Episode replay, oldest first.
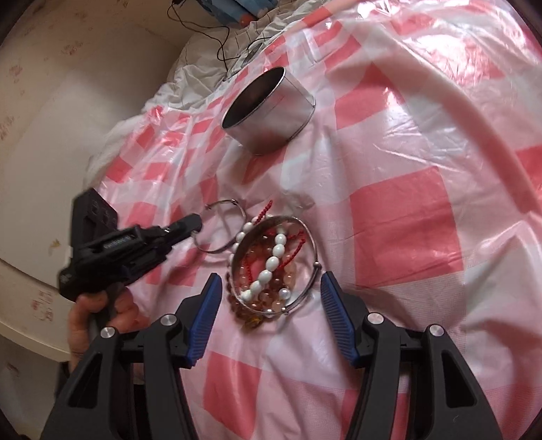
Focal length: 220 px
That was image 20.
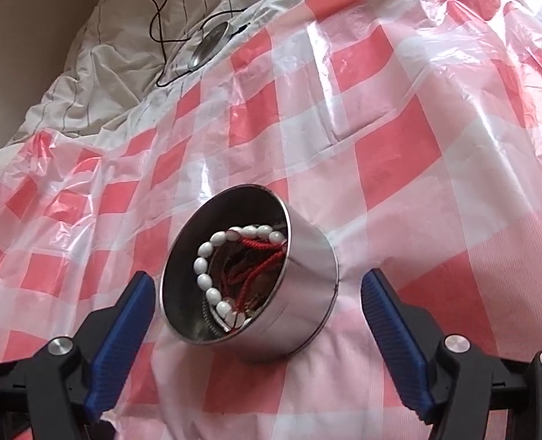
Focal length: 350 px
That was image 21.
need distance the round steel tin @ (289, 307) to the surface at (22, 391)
Approximately 0.125 meters

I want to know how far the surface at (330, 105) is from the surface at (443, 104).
Approximately 0.105 meters

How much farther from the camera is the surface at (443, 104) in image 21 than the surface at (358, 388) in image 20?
0.098 meters

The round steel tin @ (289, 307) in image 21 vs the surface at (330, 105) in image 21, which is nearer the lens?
The round steel tin @ (289, 307) in image 21

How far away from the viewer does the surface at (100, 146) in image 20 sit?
Approximately 0.428 meters

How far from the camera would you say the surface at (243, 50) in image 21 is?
Approximately 0.367 meters

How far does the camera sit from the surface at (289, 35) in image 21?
Approximately 0.323 meters

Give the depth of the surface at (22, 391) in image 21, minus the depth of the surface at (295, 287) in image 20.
-0.070 meters

